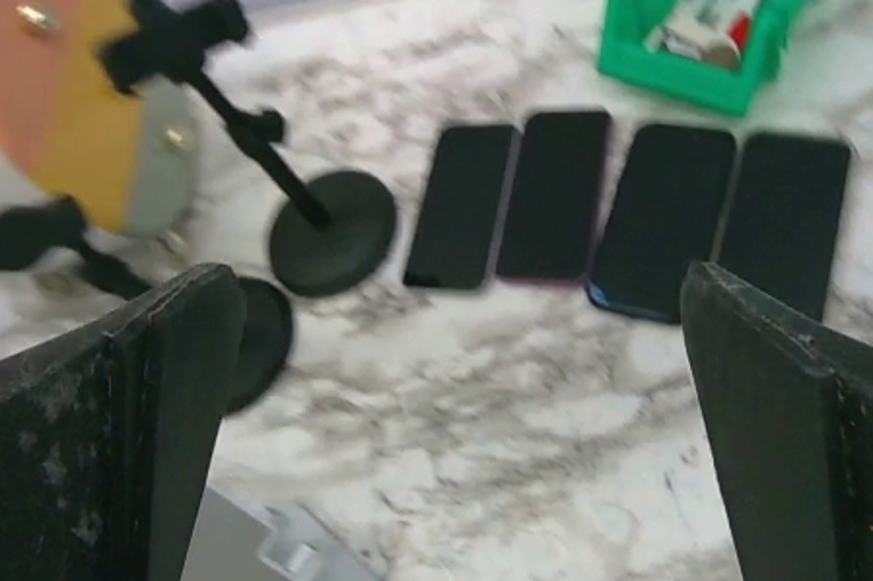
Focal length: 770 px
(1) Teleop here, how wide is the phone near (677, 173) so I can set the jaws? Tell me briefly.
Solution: I'd say 0.073 m.
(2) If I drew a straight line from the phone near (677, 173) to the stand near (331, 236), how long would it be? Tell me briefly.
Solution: Best guess: 0.264 m.
